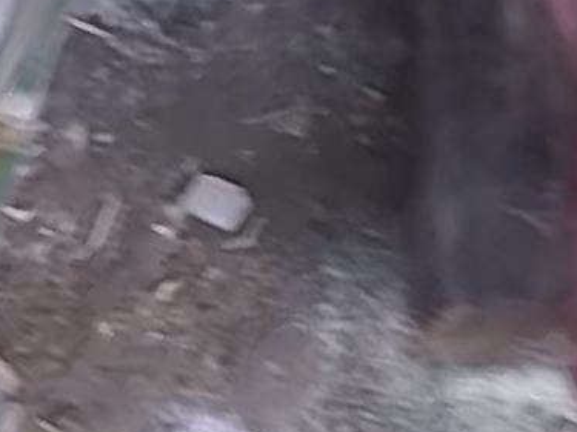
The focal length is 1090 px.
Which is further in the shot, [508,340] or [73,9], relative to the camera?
[73,9]

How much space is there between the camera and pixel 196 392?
17.01 inches

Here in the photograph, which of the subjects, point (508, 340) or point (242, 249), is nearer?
point (508, 340)

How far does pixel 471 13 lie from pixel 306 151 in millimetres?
125

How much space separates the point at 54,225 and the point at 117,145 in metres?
0.042

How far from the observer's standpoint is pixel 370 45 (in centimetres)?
46.0

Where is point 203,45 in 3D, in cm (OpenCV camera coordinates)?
(-3.6, -7.3, 46.7)

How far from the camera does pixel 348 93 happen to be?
1.500 feet

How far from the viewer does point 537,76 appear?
12.87 inches

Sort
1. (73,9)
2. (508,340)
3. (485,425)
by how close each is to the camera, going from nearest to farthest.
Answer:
(508,340), (485,425), (73,9)

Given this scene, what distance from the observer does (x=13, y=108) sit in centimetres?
43.5

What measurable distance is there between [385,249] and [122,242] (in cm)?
10.7

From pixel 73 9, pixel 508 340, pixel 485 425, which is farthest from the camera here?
pixel 73 9

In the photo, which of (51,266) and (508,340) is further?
(51,266)

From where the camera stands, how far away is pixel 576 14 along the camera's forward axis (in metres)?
0.237

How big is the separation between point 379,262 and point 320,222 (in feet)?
0.095

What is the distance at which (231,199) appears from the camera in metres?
0.444

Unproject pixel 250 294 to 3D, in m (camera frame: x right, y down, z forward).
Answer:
(-0.015, 0.031, 0.437)

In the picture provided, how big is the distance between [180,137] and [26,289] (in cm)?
8.9

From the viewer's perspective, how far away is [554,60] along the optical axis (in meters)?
0.325

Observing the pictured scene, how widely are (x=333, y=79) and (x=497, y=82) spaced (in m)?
0.132

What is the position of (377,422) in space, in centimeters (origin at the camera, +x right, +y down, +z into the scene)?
(3.5, 8.0, 42.5)

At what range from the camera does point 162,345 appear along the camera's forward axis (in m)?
0.436
